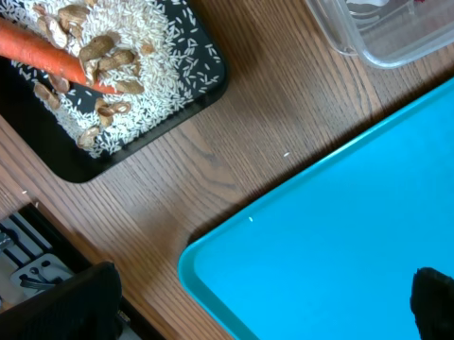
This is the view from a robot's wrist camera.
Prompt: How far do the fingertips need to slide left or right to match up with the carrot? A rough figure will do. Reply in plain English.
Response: 8 in to the left, more or less.

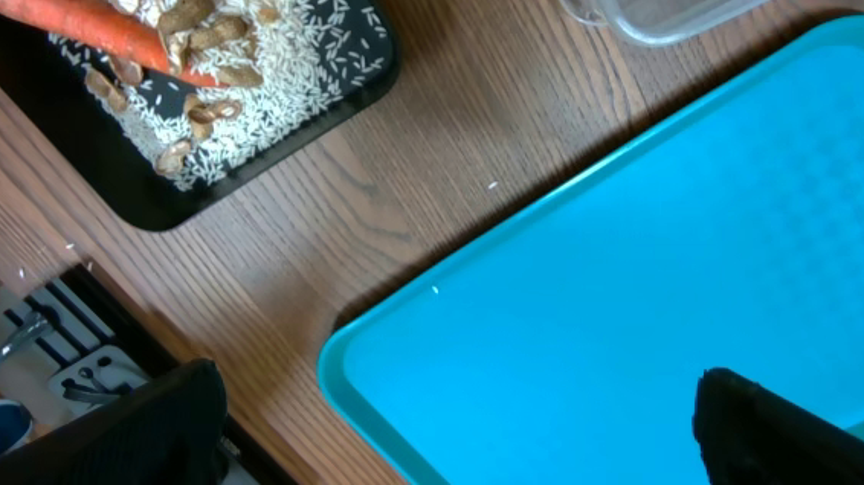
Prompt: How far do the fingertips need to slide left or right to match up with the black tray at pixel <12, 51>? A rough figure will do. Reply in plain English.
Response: 10 in to the left, more or less.

